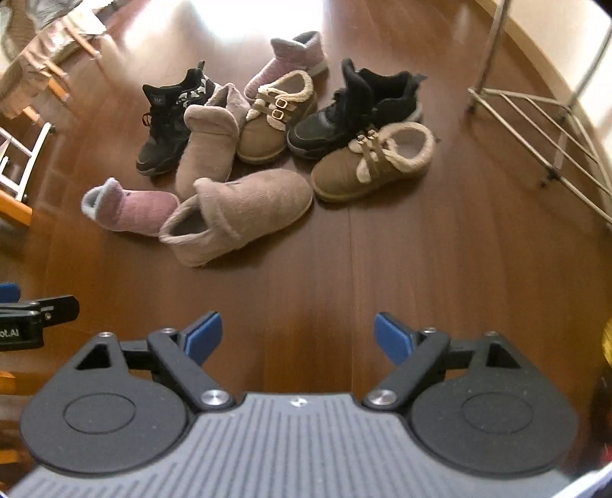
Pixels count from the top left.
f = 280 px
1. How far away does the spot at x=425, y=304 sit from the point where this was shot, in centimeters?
Looks like 45.3 centimeters.
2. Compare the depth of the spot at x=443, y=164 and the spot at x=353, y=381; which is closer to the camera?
That would be the spot at x=353, y=381.
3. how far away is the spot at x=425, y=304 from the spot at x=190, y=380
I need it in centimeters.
Somewhere around 46.5 centimeters.
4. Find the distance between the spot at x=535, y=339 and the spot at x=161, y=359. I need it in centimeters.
They're about 60.5 centimeters apart.
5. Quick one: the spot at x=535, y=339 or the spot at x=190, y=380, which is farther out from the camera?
My answer is the spot at x=535, y=339.
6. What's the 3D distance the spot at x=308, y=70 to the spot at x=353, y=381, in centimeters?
Looks like 66.4 centimeters.
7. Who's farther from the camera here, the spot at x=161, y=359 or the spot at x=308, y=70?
I think the spot at x=308, y=70.
